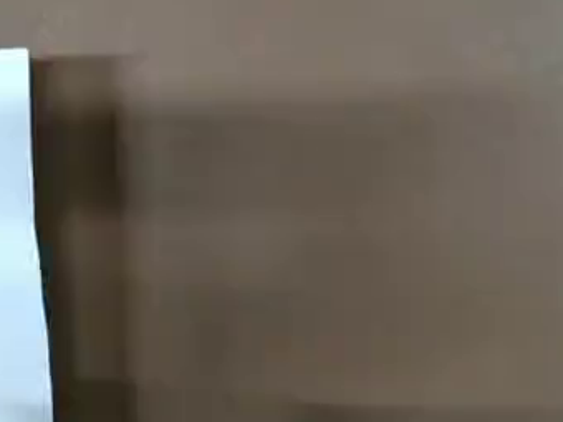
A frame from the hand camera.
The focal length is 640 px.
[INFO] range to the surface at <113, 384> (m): 0.200
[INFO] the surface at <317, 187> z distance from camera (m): 0.174
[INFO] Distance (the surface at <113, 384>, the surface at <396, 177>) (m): 0.110
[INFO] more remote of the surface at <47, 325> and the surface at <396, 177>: surface at <47, 325>
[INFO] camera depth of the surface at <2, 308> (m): 0.202
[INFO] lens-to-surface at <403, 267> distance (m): 0.173
